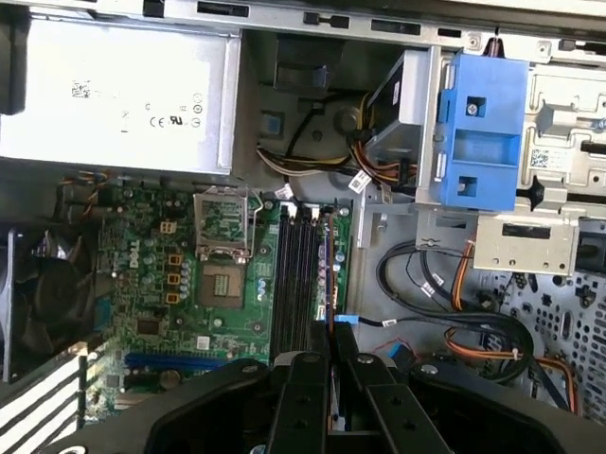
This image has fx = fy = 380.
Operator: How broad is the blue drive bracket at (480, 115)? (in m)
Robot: My estimate is 0.044 metres.
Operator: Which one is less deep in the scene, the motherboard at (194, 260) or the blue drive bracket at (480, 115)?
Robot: The blue drive bracket is closer.
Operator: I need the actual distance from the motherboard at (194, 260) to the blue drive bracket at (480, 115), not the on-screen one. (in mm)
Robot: That's roughly 267 millimetres.
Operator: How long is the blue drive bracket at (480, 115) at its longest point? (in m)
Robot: About 0.082 metres, I think.
